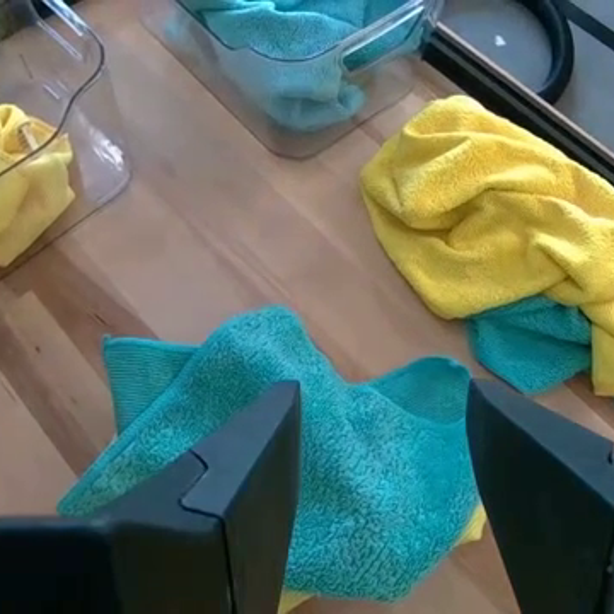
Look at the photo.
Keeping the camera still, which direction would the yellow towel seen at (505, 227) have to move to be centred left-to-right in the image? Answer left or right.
left

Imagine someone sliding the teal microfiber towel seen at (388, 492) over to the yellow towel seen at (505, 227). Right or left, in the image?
right

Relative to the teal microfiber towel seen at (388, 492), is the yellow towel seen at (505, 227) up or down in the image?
up

